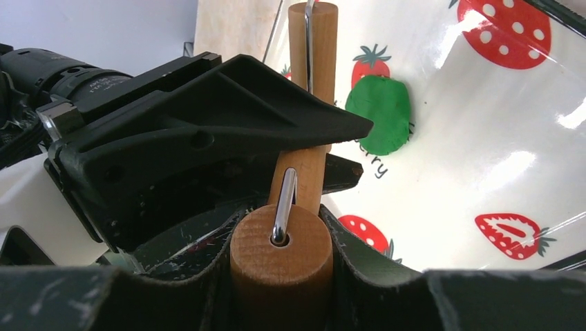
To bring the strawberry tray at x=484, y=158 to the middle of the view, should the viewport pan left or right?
Right
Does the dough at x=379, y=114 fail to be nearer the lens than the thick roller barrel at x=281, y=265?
Yes
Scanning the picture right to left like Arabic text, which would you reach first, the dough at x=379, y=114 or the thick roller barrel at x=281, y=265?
The dough
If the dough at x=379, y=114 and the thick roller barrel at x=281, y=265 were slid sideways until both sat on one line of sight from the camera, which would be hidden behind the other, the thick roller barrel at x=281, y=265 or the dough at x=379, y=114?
The dough
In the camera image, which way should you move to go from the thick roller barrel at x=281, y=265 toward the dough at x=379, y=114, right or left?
Right
